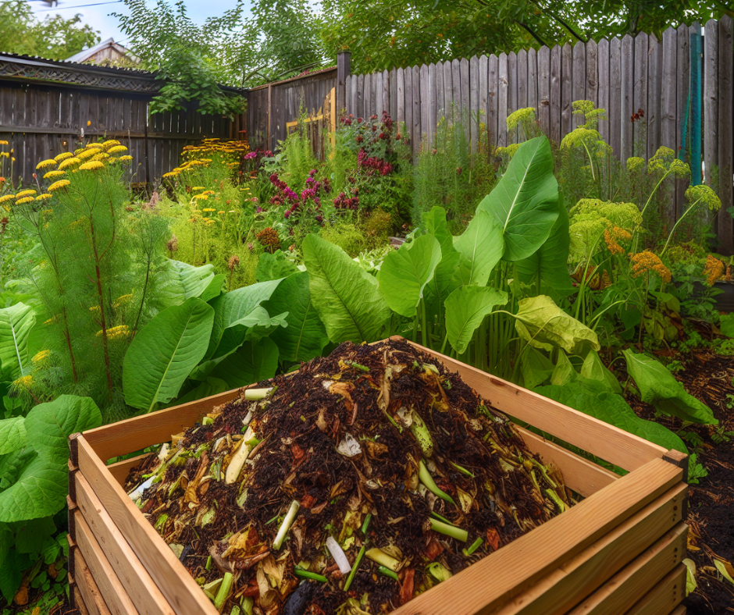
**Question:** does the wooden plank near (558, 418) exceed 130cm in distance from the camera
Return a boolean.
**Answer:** true

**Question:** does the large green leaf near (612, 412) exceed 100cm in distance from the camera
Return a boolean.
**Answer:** true

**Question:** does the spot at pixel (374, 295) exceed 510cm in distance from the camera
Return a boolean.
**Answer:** false

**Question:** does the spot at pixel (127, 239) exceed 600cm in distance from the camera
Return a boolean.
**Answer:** false

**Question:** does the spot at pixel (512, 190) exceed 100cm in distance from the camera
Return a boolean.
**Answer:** true

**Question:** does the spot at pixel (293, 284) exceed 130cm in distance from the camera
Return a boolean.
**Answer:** true

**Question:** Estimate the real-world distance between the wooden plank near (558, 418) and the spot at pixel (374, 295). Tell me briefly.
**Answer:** Straight line: 80cm.

